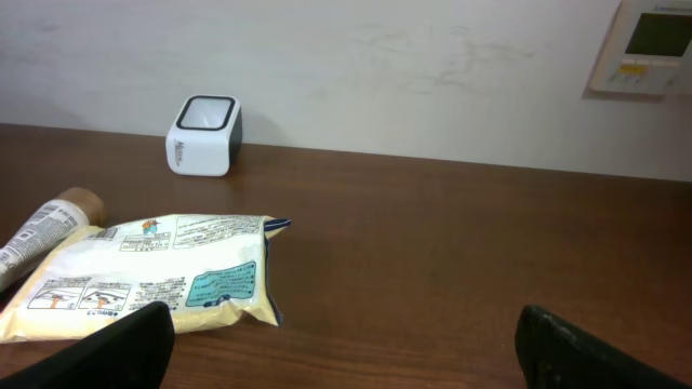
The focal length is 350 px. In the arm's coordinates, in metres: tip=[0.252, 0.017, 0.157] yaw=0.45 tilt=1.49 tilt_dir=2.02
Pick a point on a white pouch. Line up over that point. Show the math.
White pouch: at (178, 259)
Where the gripper would land: below the image
Gap right in the image ≈ -0.141 m
Gap up in the image ≈ 0.176 m
Image right, in the arm's axes = (cos(yaw), sin(yaw)) = (cos(0.45), sin(0.45)) = (0.900, 0.435)
Image up, in the arm's axes = (-sin(yaw), cos(yaw)) = (-0.435, 0.900)
Move = gap right * image right + gap up * image up = -0.141 * (0.900, 0.435) + 0.176 * (-0.435, 0.900) = (-0.203, 0.097) m
Goal = tip + move = (0.252, 0.017) + (-0.203, 0.097) = (0.049, 0.114) m
Length of the move = sqrt((-0.203)^2 + 0.097^2) = 0.225 m
Lined up to begin with (within 0.02 m)? 0.225 >= 0.02, so no
